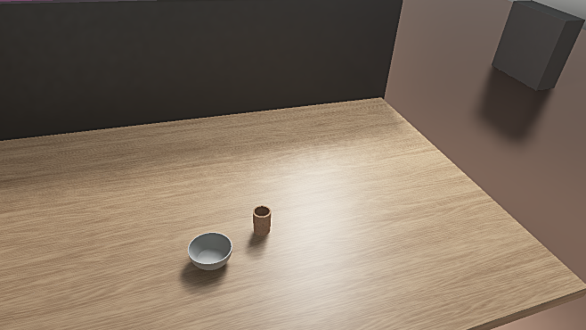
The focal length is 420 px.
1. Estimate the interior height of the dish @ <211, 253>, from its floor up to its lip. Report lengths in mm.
31 mm.
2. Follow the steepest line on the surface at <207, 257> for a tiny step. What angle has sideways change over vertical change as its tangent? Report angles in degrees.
90°.
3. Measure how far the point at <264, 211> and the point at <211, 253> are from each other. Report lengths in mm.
136 mm.
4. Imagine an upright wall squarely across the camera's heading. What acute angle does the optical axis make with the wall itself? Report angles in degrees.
55°.
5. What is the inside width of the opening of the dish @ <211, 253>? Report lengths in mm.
79 mm.
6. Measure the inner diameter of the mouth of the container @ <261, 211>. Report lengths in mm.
31 mm.
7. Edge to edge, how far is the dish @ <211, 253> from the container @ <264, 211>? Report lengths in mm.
66 mm.
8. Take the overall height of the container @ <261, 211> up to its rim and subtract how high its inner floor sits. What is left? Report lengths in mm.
47 mm.
